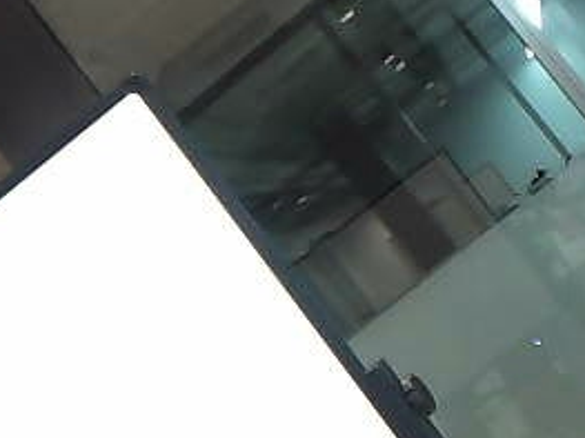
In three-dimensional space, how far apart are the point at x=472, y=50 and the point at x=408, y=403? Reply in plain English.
A string stretched from the point at x=472, y=50 to the point at x=408, y=403 would measure 212.4cm.
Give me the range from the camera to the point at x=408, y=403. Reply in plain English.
The range from the camera to the point at x=408, y=403 is 103.5cm.
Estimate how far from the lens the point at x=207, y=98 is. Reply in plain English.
The estimated depth of the point at x=207, y=98 from the camera is 320.4cm.
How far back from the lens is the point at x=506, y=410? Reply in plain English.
From the viewpoint of this photo, the point at x=506, y=410 is 289.9cm away.
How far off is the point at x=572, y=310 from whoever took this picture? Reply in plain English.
Seen from the camera, the point at x=572, y=310 lies at a depth of 286.0cm.
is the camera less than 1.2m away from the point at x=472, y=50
no
